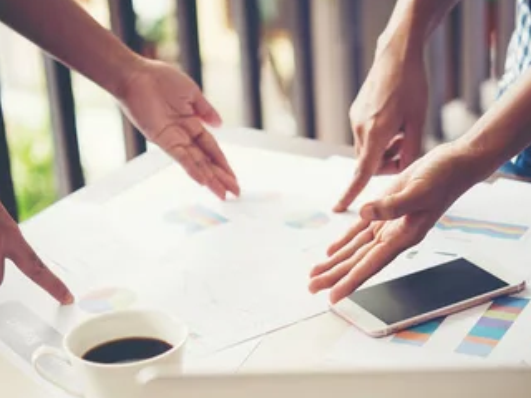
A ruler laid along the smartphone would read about 14 centimeters.
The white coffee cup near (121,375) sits 101 centimeters from the camera.
